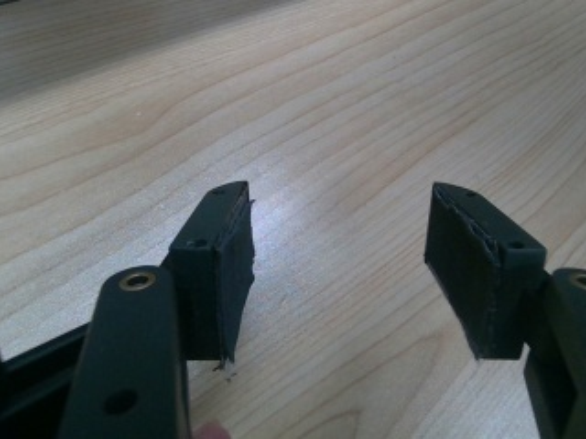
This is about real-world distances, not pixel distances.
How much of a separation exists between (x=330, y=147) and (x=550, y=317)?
11.0 cm

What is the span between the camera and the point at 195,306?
8.1 cm

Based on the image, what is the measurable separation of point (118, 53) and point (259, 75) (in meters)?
0.056

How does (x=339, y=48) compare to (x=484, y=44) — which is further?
(x=484, y=44)

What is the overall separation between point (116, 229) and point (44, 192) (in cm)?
2.6

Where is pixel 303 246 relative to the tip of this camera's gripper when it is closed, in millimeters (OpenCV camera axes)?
(-7, 14, 35)

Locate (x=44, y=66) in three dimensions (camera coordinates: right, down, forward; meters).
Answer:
(-0.092, -0.057, 0.153)

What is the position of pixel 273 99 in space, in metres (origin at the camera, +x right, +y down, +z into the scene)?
(-0.008, -0.050, 0.167)

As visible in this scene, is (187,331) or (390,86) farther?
(390,86)

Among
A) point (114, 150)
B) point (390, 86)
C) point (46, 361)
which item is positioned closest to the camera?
point (46, 361)

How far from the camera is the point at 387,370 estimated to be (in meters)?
0.130

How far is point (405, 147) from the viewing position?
0.170 metres

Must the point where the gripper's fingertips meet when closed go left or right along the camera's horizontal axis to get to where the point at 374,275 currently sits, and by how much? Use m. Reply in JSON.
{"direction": "right", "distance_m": 0.019}

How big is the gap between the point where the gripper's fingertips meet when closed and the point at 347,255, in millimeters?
42

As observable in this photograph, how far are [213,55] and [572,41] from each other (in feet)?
0.696

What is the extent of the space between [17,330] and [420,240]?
13.4 cm

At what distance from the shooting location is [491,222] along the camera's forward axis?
0.270 feet

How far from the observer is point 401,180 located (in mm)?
162

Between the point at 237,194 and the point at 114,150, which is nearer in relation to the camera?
the point at 237,194

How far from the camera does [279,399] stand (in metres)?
0.121

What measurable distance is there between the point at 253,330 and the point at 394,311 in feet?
0.163

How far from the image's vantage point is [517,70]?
0.206 m

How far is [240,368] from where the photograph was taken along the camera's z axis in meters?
0.122

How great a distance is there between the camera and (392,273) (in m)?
0.144

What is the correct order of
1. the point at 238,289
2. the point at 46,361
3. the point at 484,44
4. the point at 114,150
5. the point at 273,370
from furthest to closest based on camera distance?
the point at 484,44
the point at 114,150
the point at 273,370
the point at 238,289
the point at 46,361

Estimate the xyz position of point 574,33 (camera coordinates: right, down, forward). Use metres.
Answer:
(0.171, -0.113, 0.230)

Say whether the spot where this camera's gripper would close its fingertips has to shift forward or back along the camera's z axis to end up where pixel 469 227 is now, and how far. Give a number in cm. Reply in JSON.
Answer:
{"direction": "back", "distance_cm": 2.4}
